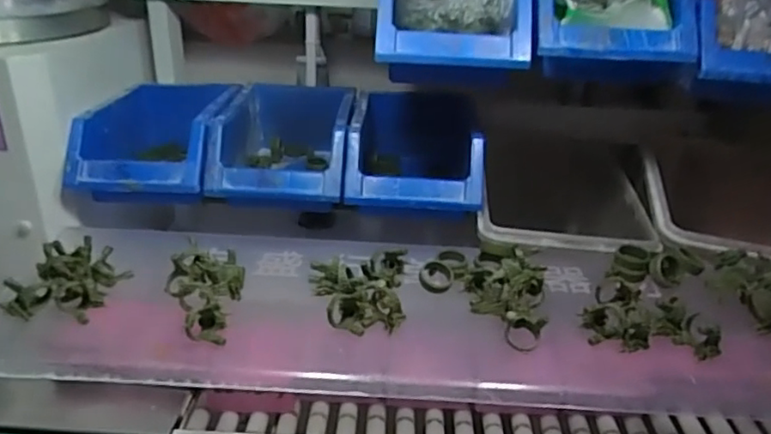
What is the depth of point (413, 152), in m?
0.560
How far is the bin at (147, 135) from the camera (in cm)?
60.8
